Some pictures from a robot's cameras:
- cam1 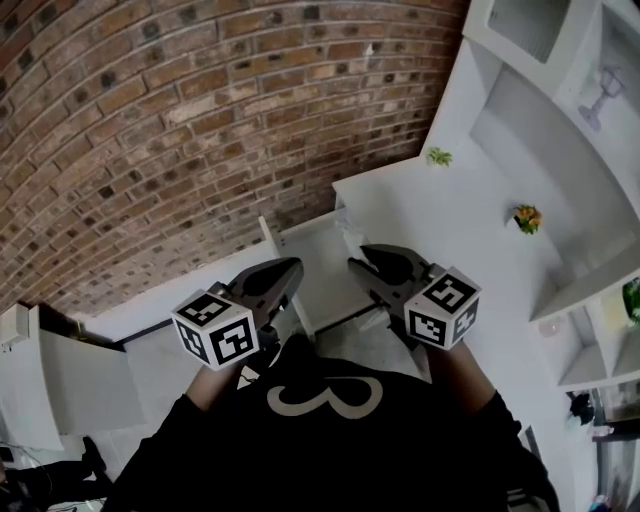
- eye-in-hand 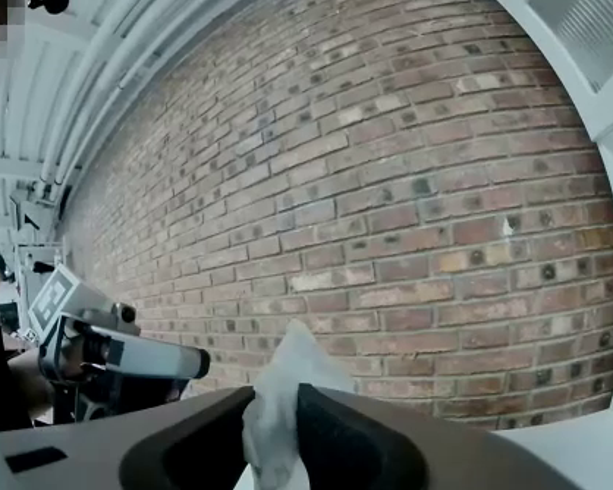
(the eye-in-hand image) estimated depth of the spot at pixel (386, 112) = 54.4 cm.
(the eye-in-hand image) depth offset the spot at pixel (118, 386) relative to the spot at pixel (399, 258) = -39.2 cm.
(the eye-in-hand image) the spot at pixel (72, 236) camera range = 175.4 cm.
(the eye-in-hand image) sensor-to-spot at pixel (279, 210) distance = 65.0 cm.
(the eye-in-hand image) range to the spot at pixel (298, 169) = 63.4 cm.
